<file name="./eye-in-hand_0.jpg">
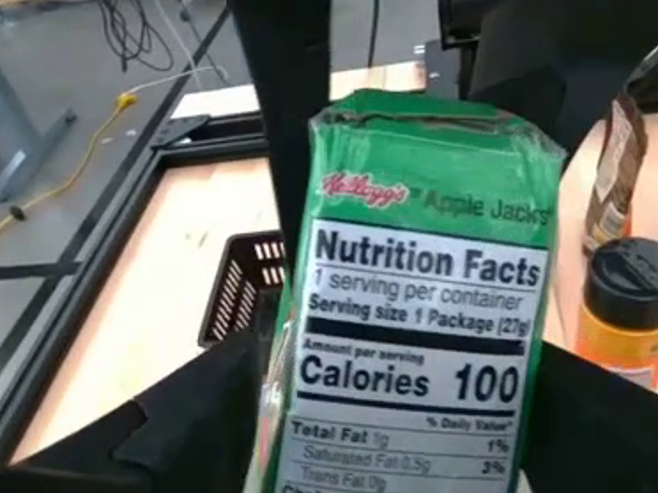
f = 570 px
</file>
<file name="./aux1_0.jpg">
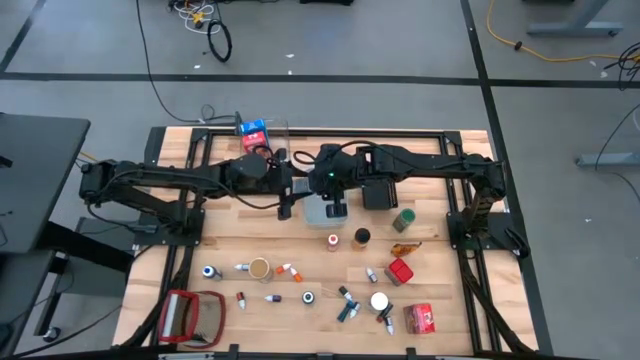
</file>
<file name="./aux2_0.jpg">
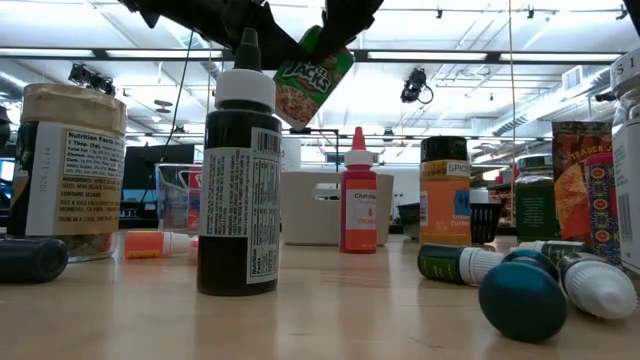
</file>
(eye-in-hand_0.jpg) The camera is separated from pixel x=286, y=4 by 0.089 meters.
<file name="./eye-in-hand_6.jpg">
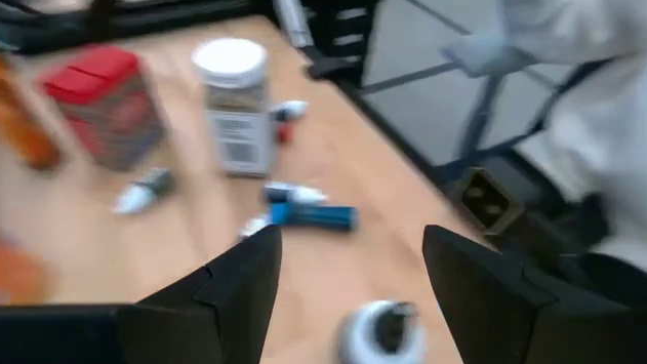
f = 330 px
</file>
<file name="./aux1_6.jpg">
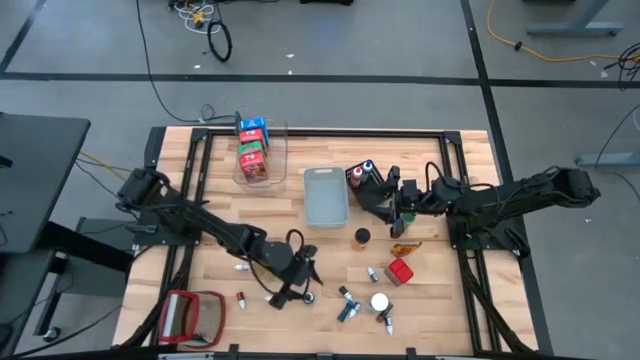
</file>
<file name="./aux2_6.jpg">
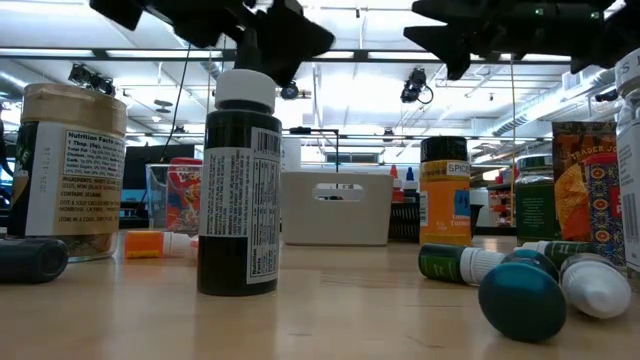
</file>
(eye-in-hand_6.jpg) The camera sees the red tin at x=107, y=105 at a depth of 0.248 meters.
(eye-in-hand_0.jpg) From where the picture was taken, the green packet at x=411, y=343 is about 0.081 meters away.
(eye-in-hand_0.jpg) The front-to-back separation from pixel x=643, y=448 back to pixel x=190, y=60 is 3.102 meters.
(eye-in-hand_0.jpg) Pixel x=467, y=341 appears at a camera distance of 0.081 meters.
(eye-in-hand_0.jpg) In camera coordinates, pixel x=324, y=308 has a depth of 0.081 meters.
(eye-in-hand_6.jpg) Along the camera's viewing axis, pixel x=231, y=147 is 0.263 meters out.
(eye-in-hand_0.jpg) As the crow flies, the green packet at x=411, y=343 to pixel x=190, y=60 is 3.345 meters.
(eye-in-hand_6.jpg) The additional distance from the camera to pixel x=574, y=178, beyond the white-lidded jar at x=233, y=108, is 0.273 meters.
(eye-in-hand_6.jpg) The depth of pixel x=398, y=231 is 0.265 meters.
